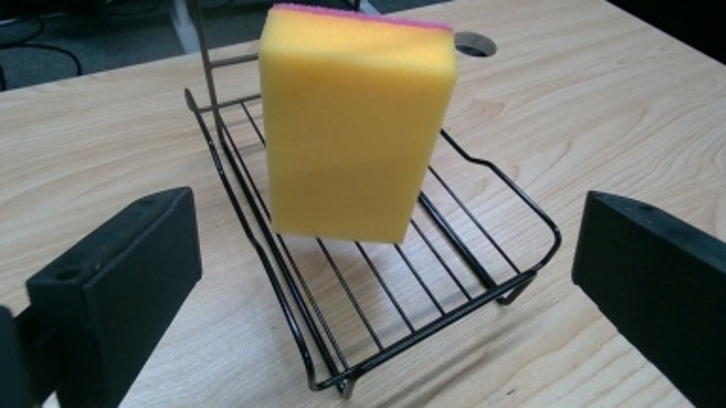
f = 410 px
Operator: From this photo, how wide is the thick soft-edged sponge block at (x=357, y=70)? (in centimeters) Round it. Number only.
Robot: 7
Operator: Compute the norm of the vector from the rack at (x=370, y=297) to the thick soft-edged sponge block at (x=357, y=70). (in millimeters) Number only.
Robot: 142
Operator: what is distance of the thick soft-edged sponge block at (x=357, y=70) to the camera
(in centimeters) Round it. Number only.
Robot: 14
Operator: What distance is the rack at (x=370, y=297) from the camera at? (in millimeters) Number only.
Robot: 236
